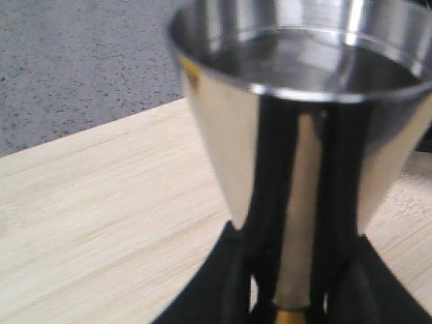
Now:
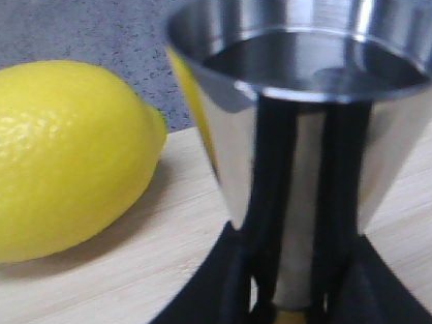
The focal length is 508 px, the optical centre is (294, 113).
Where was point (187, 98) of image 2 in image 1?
moved
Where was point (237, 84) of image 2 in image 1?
moved
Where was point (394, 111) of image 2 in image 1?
moved
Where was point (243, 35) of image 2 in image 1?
moved
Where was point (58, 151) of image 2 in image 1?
out of view
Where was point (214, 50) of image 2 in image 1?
moved
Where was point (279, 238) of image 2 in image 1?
on the gripper
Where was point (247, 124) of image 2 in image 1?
moved
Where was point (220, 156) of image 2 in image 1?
moved
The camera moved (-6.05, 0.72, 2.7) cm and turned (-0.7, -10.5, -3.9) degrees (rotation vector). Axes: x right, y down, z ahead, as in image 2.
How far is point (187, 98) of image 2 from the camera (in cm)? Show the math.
In image 1: it moved, so can't triangulate
Estimated depth ≈ 7.4 cm
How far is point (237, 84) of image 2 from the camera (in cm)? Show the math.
In image 1: it moved, so can't triangulate
Estimated depth ≈ 6.0 cm
